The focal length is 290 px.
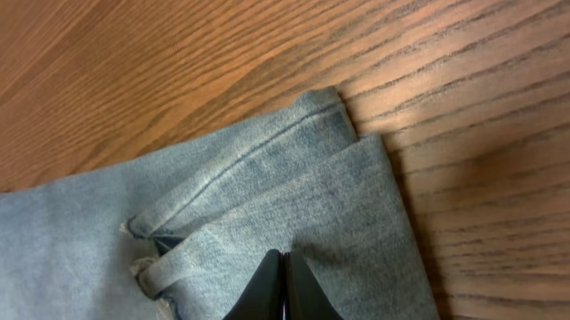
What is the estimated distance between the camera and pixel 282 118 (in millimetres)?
134

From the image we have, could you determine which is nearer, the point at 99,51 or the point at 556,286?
the point at 556,286

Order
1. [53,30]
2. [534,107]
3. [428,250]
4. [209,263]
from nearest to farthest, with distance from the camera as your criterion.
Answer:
1. [534,107]
2. [428,250]
3. [209,263]
4. [53,30]

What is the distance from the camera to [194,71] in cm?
17.7

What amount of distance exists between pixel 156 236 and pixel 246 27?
139mm

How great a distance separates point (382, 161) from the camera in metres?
0.121

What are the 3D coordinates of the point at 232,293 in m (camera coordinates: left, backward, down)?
(0.029, -0.159, 0.073)

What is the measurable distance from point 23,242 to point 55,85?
0.176m

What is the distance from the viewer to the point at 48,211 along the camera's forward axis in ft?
0.876

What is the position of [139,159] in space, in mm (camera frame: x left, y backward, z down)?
(98, -195, -1)

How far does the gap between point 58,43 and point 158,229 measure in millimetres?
190

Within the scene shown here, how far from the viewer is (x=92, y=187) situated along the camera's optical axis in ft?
0.740

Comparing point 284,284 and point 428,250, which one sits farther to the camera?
point 428,250

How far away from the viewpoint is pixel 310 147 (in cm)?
13.1

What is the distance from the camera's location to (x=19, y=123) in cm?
28.6

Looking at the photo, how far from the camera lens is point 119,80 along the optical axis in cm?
21.0

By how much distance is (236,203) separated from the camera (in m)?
0.151

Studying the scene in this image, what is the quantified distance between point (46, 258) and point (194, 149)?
0.768ft

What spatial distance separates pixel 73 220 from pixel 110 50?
0.487 feet

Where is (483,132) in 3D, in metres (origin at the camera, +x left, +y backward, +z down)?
(-0.078, -0.113, -0.011)

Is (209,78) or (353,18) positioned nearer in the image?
(353,18)

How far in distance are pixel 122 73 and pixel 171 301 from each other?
0.529ft

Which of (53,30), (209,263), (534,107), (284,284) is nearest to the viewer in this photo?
(284,284)
